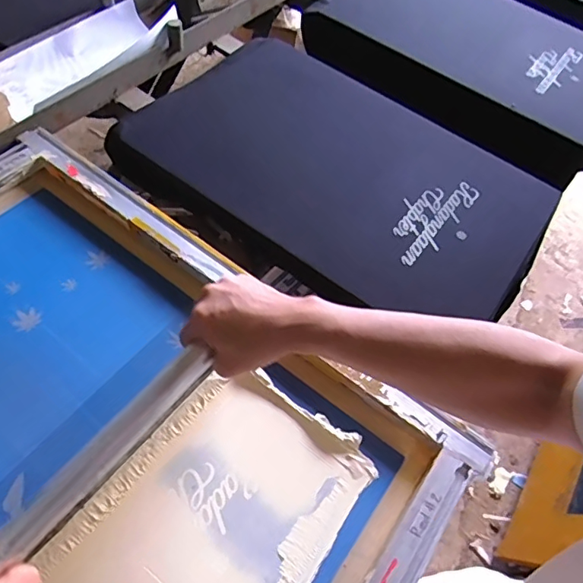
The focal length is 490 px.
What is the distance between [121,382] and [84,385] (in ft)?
0.131

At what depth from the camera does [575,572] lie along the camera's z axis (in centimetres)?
32.6

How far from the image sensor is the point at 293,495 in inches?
20.60

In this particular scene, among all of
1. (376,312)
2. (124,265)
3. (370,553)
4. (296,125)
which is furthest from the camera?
(296,125)

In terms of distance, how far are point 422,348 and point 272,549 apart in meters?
0.261

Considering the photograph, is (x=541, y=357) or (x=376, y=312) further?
(x=376, y=312)

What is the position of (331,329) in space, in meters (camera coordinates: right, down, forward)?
(0.034, 0.033, 0.423)

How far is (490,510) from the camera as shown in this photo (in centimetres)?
144.9

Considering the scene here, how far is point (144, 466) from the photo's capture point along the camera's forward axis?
1.709 feet

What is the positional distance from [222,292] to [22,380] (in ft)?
0.933

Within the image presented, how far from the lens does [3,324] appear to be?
596mm

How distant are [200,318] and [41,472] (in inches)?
9.91

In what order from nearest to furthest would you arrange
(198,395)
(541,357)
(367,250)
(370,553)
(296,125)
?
1. (541,357)
2. (370,553)
3. (198,395)
4. (367,250)
5. (296,125)

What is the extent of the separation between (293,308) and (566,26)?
112.9cm

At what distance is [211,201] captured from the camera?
75.2 centimetres

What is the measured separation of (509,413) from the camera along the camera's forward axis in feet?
1.297

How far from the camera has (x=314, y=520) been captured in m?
0.513

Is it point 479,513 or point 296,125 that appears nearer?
point 296,125

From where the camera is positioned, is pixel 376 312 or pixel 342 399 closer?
pixel 376 312

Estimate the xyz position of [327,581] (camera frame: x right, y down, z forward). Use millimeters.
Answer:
(36, 285, 485)

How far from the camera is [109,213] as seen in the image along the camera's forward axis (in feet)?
2.261

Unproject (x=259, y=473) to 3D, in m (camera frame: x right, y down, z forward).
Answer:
(-0.034, 0.197, 0.532)

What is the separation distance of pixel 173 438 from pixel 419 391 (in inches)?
10.93
